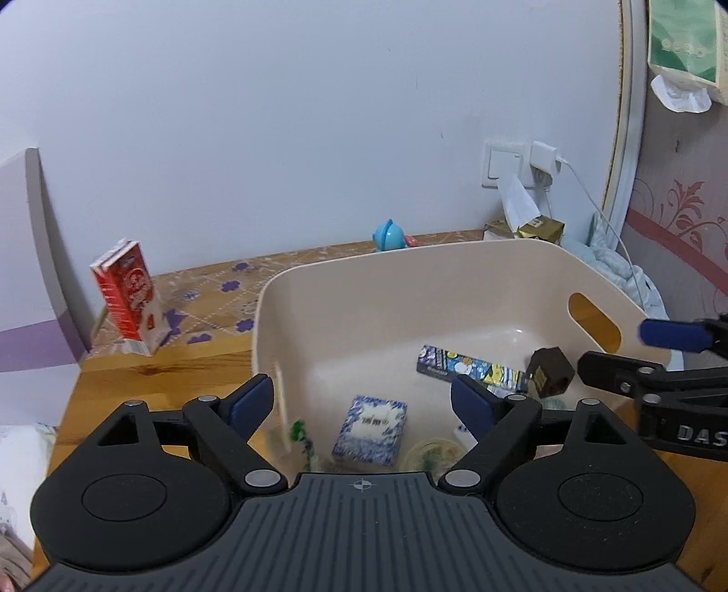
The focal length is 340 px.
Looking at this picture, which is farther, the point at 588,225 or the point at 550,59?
the point at 588,225

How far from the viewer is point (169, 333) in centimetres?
38.5

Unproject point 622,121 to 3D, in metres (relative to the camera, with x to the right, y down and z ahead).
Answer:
(0.605, -0.412, 0.535)

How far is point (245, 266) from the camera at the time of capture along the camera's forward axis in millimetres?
521

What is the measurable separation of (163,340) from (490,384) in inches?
14.92

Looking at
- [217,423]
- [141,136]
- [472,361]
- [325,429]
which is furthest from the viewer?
[141,136]

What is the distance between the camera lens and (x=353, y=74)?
42.2 centimetres

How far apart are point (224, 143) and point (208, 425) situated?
1.541ft

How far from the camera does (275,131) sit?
0.446 m

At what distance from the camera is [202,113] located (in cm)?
39.9

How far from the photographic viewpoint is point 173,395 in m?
0.304

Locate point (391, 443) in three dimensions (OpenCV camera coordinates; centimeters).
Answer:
(2.2, 11.1, 24.2)

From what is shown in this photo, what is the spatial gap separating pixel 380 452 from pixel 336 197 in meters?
0.407

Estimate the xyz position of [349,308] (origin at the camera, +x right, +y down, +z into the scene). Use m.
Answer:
(-0.012, 0.009, 0.309)

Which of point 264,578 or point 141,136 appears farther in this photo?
point 141,136

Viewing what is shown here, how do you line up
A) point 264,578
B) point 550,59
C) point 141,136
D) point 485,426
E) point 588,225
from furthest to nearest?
point 588,225
point 550,59
point 141,136
point 485,426
point 264,578

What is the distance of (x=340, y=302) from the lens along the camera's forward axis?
11.89 inches

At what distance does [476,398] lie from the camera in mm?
113

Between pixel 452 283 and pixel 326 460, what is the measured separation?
0.201 meters

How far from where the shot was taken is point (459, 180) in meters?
0.561

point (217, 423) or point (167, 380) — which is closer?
point (217, 423)

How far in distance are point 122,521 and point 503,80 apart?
663mm

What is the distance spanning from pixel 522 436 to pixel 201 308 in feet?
1.445
